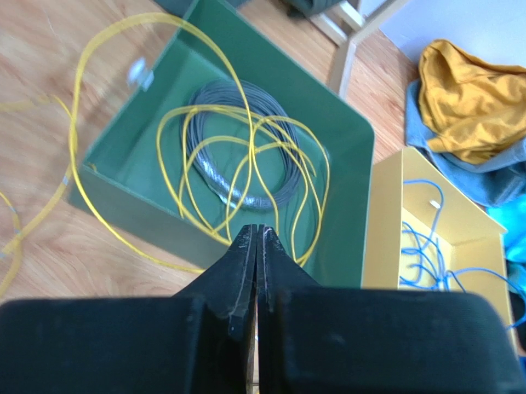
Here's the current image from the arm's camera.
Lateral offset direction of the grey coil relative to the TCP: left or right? left
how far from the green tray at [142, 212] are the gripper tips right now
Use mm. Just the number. 80
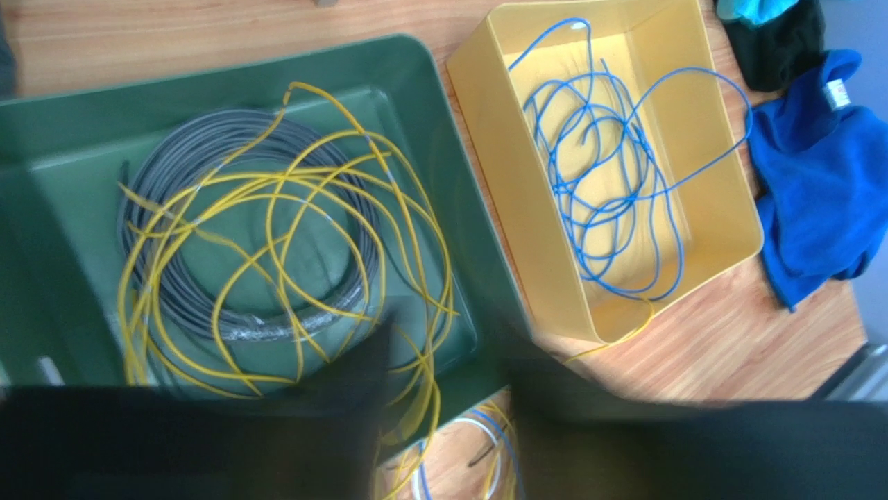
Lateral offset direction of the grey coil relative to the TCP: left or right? left
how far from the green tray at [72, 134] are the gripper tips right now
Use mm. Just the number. 176
